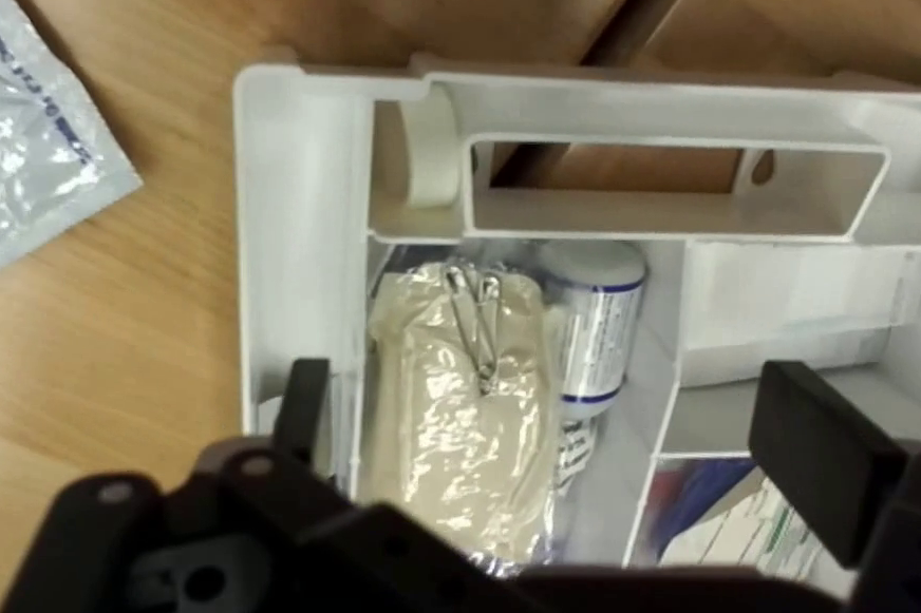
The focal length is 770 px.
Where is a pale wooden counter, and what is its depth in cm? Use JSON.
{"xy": [170, 314], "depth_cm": 25.1}
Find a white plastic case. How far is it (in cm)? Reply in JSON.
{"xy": [656, 215], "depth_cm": 22.7}
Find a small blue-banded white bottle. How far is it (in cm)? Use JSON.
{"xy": [600, 329], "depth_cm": 22.7}
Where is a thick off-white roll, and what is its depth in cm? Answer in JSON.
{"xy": [430, 150], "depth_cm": 19.1}
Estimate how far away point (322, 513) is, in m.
0.10
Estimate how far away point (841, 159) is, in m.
0.22
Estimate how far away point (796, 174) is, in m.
0.24
